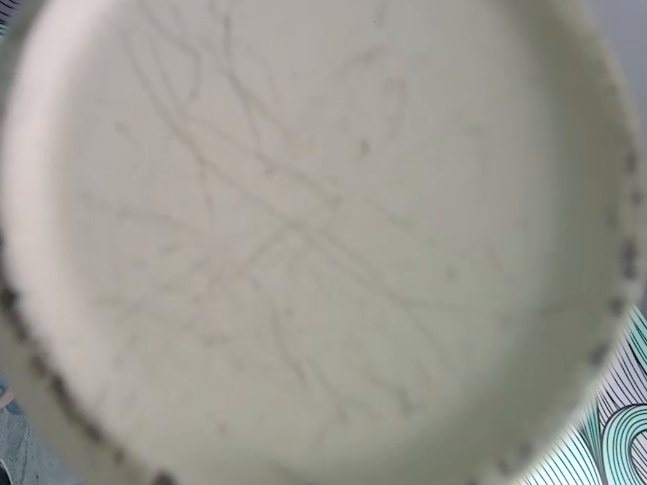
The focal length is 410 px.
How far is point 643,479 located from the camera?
761 millimetres

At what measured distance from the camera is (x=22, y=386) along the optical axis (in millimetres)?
58

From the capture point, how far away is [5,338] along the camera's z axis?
0.06 meters

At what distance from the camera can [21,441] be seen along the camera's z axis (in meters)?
0.45

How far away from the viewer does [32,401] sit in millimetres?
58

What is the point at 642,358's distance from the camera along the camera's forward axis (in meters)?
0.81

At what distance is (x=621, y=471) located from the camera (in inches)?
29.96
